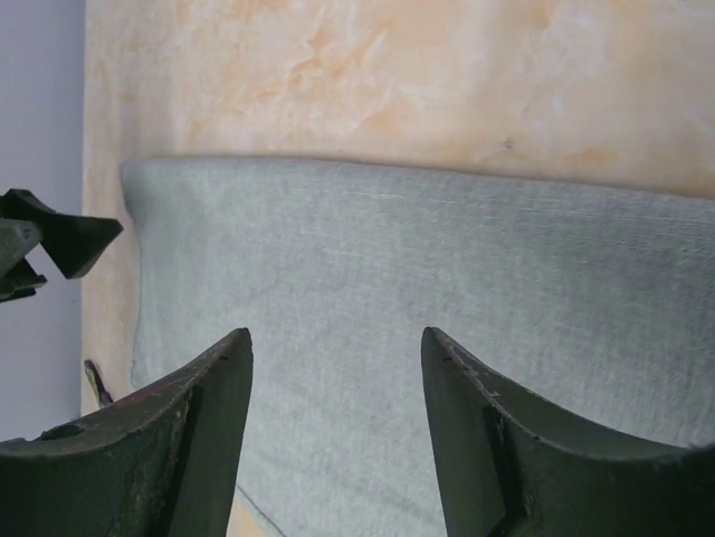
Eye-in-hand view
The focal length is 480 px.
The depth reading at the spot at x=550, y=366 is 17.5 centimetres.
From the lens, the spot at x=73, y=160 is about 70.3 centimetres away.
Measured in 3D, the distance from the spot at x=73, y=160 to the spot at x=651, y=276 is 77.1 centimetres.
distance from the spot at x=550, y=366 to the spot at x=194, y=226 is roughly 30.8 centimetres
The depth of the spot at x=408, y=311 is 22.5 centimetres.
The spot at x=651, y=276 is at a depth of 14.9 centimetres.
